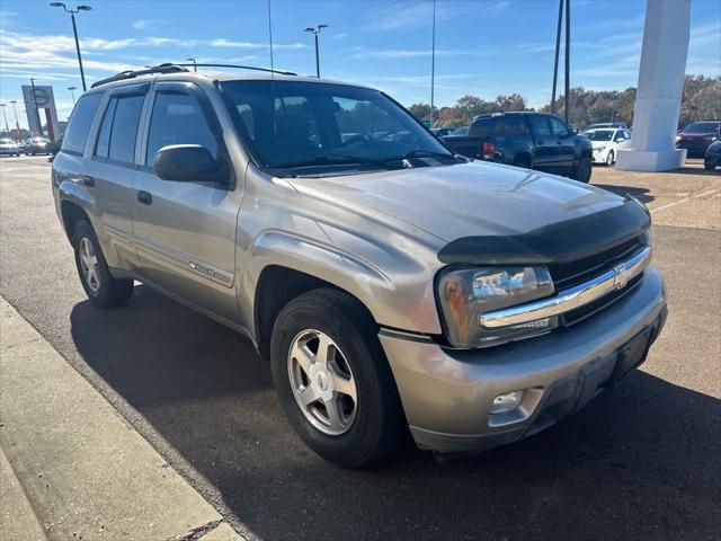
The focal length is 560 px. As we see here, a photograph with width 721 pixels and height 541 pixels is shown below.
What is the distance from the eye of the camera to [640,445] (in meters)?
2.80

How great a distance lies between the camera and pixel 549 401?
218cm

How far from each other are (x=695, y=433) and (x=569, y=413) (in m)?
1.03

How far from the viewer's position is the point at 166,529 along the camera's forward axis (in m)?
2.32

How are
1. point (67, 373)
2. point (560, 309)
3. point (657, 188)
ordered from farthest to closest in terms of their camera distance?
point (657, 188) > point (67, 373) > point (560, 309)

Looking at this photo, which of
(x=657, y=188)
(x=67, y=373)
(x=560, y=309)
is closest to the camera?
(x=560, y=309)

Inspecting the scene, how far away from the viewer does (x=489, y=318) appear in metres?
2.11

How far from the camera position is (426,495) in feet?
8.18

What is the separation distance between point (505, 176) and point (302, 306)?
1.43 metres

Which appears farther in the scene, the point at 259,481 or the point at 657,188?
the point at 657,188

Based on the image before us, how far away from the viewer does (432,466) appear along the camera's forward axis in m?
2.70

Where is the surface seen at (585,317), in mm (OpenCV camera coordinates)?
(971, 202, 2428)

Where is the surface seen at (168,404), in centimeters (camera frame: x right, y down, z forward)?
(-115, 80, 335)

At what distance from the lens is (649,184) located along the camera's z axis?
14.4 metres

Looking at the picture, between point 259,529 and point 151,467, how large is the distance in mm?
734

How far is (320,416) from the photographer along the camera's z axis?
110 inches

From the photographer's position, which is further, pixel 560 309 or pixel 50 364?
pixel 50 364

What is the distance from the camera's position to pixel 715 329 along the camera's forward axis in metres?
4.23

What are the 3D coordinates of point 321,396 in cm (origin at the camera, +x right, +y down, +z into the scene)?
(-19, 60, 268)

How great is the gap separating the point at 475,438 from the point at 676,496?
1.01m

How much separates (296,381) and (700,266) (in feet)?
16.8

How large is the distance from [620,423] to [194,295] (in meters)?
2.57

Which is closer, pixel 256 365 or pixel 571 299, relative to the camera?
pixel 571 299
